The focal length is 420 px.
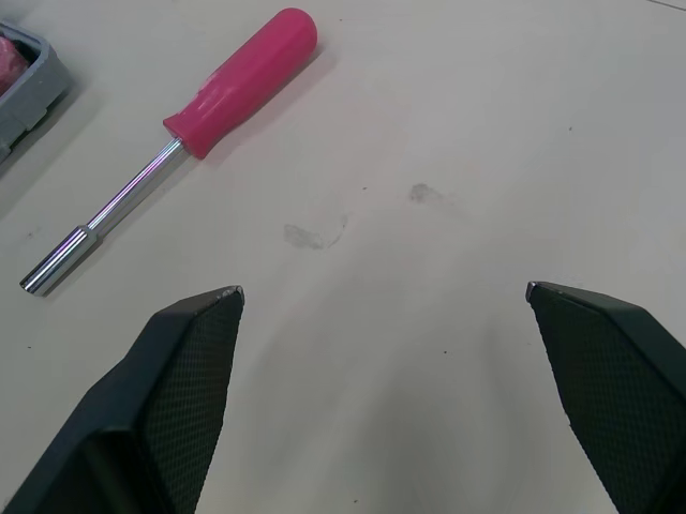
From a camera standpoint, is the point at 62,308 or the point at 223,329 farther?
the point at 62,308

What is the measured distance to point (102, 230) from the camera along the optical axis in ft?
0.618

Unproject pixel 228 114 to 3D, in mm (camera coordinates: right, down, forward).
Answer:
(-54, -69, 196)

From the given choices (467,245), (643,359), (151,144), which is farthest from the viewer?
(151,144)

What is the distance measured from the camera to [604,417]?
7.3 centimetres

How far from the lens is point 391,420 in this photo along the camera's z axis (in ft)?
0.469

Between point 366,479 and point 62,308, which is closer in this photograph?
point 366,479

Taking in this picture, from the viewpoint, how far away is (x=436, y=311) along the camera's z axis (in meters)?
0.156

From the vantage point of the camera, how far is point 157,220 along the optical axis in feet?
0.630

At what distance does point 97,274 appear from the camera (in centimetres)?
18.3

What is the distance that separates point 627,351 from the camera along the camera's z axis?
0.217ft

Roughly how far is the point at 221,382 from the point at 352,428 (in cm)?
7.2

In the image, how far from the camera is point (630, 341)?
6.6 centimetres

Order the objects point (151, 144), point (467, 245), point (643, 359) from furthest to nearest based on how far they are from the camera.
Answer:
point (151, 144) > point (467, 245) > point (643, 359)

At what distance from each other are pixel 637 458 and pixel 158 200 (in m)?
0.196

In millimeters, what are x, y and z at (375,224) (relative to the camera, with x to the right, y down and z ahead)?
(13, -15, 176)

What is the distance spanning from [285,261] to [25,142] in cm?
15.0

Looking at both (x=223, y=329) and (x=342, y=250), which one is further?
(x=342, y=250)

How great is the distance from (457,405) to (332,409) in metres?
0.042

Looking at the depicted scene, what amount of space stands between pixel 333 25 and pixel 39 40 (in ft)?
0.478

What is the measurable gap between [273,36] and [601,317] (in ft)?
0.614

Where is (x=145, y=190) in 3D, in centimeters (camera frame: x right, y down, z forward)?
(-9.3, -3.3, 19.5)

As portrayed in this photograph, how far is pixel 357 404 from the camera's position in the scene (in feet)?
0.482
